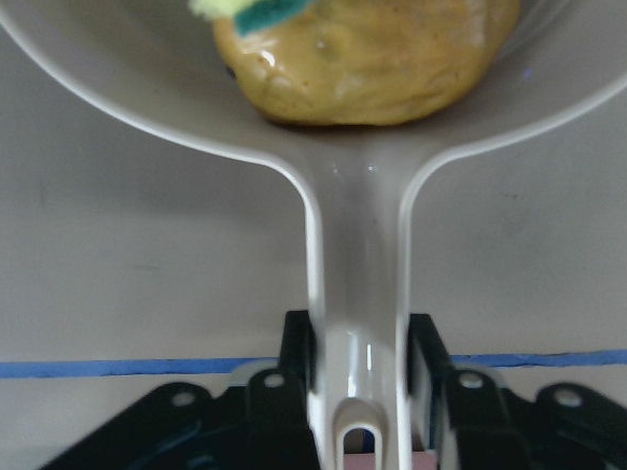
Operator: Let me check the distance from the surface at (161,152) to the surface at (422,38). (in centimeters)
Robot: 11.5
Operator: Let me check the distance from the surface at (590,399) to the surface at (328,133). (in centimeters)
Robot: 10.2
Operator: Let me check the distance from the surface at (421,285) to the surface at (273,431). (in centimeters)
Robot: 15.5
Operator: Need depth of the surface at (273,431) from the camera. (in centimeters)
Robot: 8.9
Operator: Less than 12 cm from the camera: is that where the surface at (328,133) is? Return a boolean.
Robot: False
